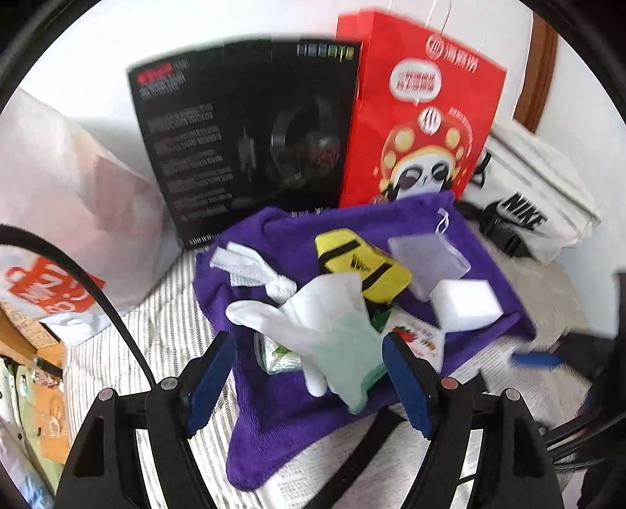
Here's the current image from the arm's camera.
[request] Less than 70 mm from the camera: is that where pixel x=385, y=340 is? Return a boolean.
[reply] false
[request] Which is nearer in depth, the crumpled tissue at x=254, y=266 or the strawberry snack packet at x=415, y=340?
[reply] strawberry snack packet
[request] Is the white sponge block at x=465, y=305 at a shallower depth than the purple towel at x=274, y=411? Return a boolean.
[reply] false
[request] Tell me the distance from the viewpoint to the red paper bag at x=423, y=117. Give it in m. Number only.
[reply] 0.213
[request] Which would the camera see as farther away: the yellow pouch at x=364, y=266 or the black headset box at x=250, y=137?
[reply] yellow pouch
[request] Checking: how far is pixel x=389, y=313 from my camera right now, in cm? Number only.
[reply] 21.9
